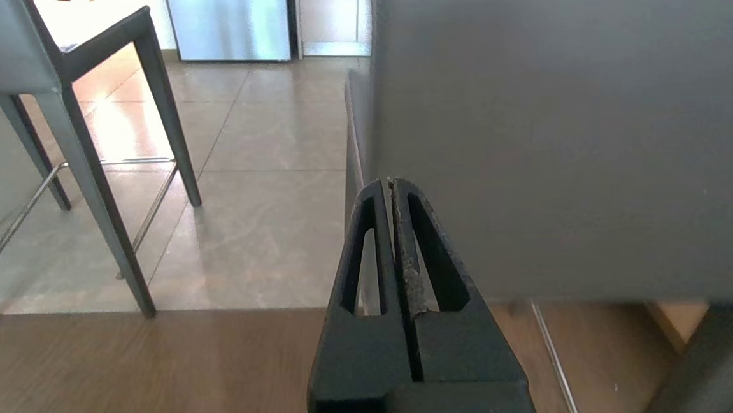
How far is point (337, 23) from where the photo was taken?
2.361 metres

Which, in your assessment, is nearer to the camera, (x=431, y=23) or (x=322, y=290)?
(x=431, y=23)

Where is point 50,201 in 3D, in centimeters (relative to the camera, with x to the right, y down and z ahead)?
(-100.5, -1.7, 127.1)

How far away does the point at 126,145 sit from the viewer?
61.74 inches

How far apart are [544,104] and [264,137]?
153.1 centimetres

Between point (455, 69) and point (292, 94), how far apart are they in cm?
192.0

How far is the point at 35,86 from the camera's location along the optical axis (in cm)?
60.1

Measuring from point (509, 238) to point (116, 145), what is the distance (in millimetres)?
1690

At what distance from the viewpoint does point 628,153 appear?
25.6cm

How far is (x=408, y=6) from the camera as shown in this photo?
19.4cm

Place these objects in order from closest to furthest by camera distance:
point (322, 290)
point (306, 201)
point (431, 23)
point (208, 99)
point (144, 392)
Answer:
point (431, 23) → point (144, 392) → point (322, 290) → point (306, 201) → point (208, 99)

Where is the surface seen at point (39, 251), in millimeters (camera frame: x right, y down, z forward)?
(-891, 123, 1088)

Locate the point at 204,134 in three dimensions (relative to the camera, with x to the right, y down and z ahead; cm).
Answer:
(-66.2, -29.3, 165.9)

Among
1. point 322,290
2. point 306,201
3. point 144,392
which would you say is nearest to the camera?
point 144,392

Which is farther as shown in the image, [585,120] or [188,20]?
[188,20]

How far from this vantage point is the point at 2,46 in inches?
22.05

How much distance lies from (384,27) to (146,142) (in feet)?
5.426

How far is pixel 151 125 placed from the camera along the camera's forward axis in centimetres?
170.3

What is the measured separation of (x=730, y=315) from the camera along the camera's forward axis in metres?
0.375

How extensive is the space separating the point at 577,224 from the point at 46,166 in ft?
4.421

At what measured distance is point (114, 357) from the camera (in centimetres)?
85.0

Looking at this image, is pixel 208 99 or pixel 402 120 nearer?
pixel 402 120

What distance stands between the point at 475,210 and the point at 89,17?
0.914 m
